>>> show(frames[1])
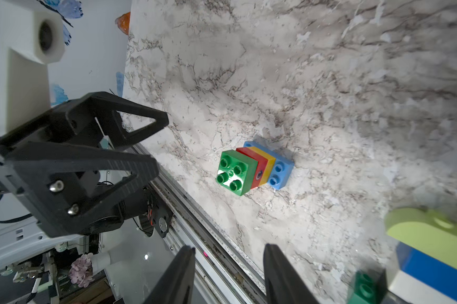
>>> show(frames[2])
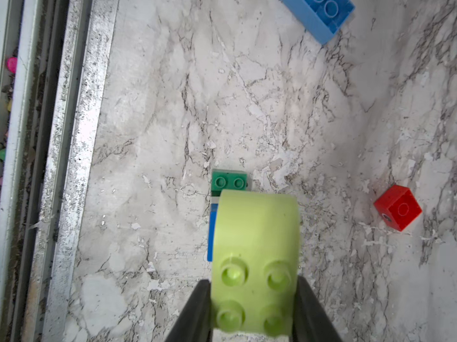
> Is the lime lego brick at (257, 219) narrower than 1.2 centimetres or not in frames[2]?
No
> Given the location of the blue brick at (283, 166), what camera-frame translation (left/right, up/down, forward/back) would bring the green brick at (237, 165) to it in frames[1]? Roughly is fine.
Right 5 centimetres, then down 0 centimetres, then forward 4 centimetres
